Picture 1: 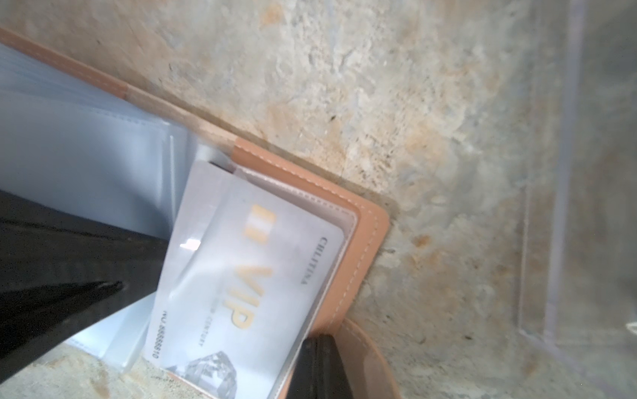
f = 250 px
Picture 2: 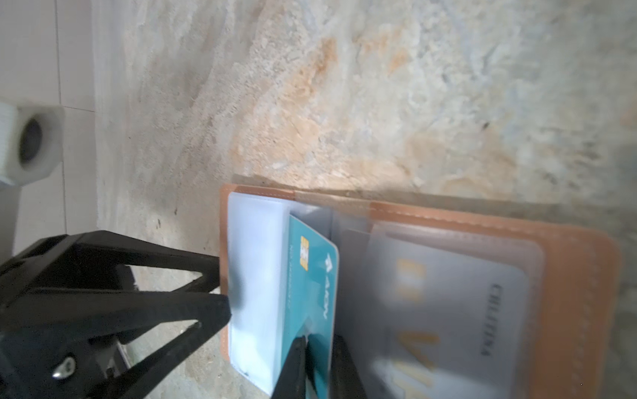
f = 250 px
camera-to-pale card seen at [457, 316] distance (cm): 7.2
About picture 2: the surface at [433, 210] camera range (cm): 7.9
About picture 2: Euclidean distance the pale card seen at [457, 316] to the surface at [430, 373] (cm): 2.0
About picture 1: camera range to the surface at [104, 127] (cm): 9.8
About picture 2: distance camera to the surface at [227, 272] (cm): 15.5
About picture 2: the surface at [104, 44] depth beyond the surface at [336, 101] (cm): 30.1
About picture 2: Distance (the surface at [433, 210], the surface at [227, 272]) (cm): 12.5
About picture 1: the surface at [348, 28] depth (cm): 8.1
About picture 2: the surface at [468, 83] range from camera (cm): 7.6
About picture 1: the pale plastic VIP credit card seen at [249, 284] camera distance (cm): 9.6
